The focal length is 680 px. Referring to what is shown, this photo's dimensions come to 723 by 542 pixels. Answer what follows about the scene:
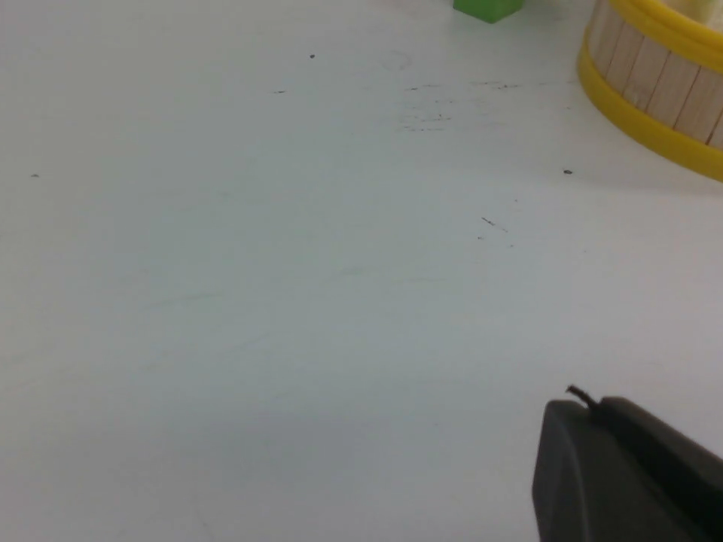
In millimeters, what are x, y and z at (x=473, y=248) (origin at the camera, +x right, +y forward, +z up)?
(50, 309, 10)

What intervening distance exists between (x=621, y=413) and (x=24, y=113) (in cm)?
36.1

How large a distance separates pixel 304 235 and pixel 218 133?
95 millimetres

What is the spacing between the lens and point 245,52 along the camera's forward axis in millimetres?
431

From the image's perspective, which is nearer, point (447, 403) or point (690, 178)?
point (447, 403)

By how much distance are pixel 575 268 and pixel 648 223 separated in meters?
0.052

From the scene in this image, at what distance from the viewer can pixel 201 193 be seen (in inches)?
12.88

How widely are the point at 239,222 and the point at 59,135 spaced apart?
0.401 ft

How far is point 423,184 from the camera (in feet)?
1.121

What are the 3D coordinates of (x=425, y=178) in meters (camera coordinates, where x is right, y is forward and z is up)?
(0.032, 0.345, 0.047)

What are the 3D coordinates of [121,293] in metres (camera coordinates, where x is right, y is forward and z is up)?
(-0.099, 0.277, -0.009)

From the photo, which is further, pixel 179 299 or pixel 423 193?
pixel 423 193

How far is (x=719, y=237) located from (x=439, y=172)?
5.19 inches

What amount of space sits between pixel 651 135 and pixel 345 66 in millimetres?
180

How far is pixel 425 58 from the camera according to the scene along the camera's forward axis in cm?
43.5

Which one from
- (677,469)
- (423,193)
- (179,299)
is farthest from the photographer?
(423,193)

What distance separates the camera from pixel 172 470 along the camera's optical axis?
0.726ft

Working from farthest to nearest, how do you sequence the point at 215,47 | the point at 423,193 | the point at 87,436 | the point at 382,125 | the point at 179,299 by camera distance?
the point at 215,47, the point at 382,125, the point at 423,193, the point at 179,299, the point at 87,436

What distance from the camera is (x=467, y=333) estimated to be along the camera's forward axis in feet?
0.894

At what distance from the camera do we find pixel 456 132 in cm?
37.7

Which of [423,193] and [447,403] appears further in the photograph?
[423,193]

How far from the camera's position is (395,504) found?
21.8 cm

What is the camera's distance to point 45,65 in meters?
0.407
